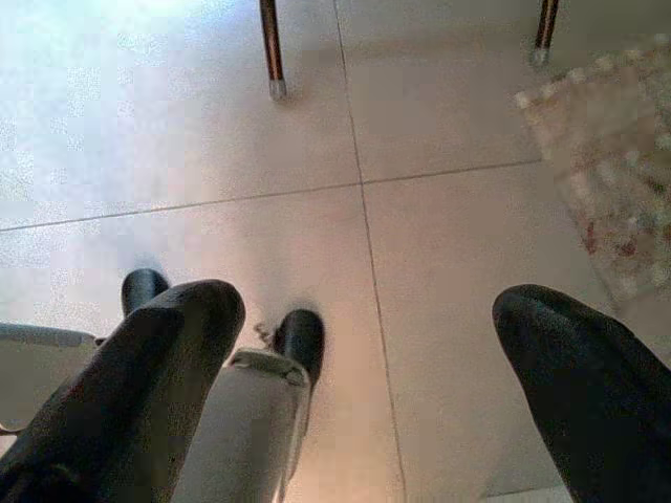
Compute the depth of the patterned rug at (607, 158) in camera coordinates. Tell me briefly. The depth is 66.6 cm.
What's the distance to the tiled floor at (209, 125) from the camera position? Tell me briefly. Roughly 63.6 cm from the viewpoint.
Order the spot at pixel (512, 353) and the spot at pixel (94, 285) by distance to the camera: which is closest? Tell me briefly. The spot at pixel (512, 353) is in front.
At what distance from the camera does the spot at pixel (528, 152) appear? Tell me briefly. Looks like 66.0 cm.
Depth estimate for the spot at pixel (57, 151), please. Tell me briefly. Around 63.2 cm.
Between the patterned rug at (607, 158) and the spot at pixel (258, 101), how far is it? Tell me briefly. Best guess: 55.5 cm.
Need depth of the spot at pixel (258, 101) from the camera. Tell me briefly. 63.9 cm or so.
